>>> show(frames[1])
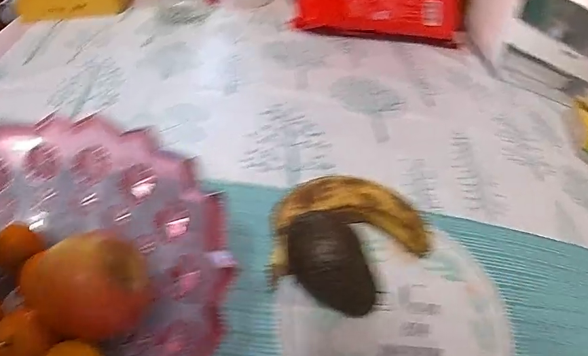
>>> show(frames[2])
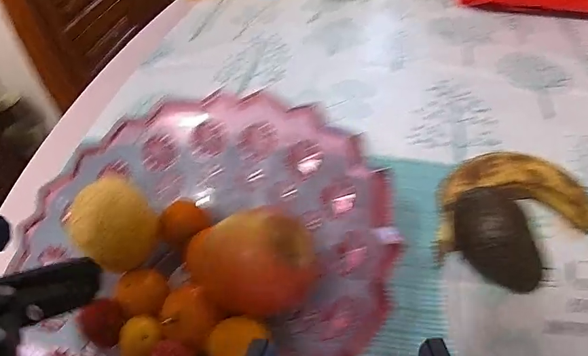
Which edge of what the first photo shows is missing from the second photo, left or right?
right
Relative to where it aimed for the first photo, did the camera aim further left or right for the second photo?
left
